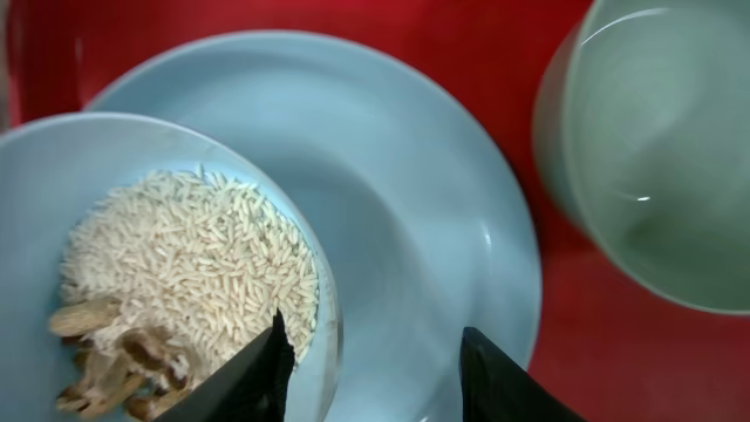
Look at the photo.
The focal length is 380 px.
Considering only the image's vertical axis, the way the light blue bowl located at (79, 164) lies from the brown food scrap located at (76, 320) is up.
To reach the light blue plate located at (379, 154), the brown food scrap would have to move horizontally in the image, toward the right.
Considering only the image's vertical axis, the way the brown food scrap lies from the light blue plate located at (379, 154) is down.
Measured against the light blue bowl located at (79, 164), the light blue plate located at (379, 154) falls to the right in the image.
